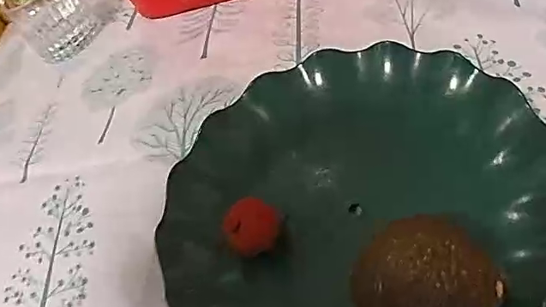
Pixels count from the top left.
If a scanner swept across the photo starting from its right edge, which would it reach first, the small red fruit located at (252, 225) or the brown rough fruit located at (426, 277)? The brown rough fruit
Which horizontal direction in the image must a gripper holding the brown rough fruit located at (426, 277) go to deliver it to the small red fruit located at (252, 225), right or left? Left
